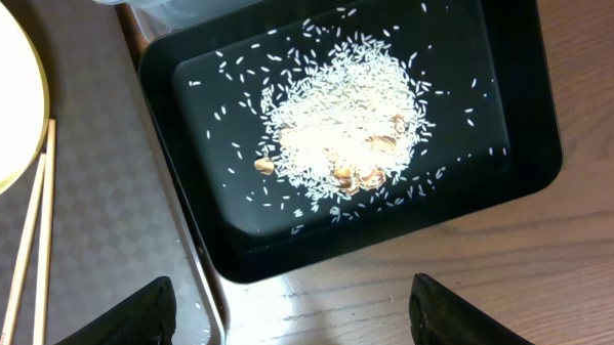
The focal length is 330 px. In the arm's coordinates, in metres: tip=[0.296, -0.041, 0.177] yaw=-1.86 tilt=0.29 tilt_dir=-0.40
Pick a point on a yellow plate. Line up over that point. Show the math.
Yellow plate: pixel (5, 101)
Going straight down, the gripper lands at: (280, 193)
Gap right in the picture ≈ -0.215 m
Gap up in the picture ≈ 0.075 m
Picture right, in the arm's axes = (cos(yaw), sin(yaw)) = (cos(-1.86), sin(-1.86)) = (-0.285, -0.958)
Picture up, in the arm's axes = (-sin(yaw), cos(yaw)) = (0.958, -0.285)
Move = gap right × picture right + gap up × picture up = -0.215 × (-0.285, -0.958) + 0.075 × (0.958, -0.285) = (0.133, 0.185) m
Goal = tip + move = (0.296, -0.041) + (0.133, 0.185) = (0.429, 0.144) m
Length of the move = √(0.133² + 0.185²) = 0.228 m
Lined up to begin with (within 0.02 m)? 0.228 ≥ 0.02, so no
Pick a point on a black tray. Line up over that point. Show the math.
Black tray: pixel (475, 39)
Going straight down, the gripper lands at: (280, 193)
Gap right in the picture ≈ 0.155 m
Gap up in the picture ≈ 0.125 m
Picture right, in the arm's axes = (cos(yaw), sin(yaw)) = (cos(-1.86), sin(-1.86)) = (-0.285, -0.958)
Picture up, in the arm's axes = (-sin(yaw), cos(yaw)) = (0.958, -0.285)
Move = gap right × picture right + gap up × picture up = 0.155 × (-0.285, -0.958) + 0.125 × (0.958, -0.285) = (0.076, -0.184) m
Goal = tip + move = (0.296, -0.041) + (0.076, -0.184) = (0.372, -0.225) m
Length of the move = √(0.076² + (-0.184)²) = 0.199 m
Lined up to begin with (within 0.02 m)? 0.199 ≥ 0.02, so no
